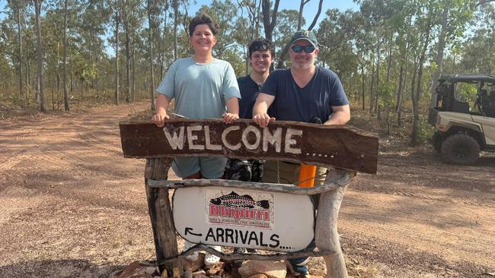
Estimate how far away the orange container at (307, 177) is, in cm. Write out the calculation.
Edge pixels: (306, 164), (306, 187)
Actual size ≈ 16.4 cm
Size in pixels = 187 - 164 = 23 px
Focal length ≈ 350 px
Distance = focal length × actual size / size in pixels = 350 × 16.4 / 23 = 249.6 cm
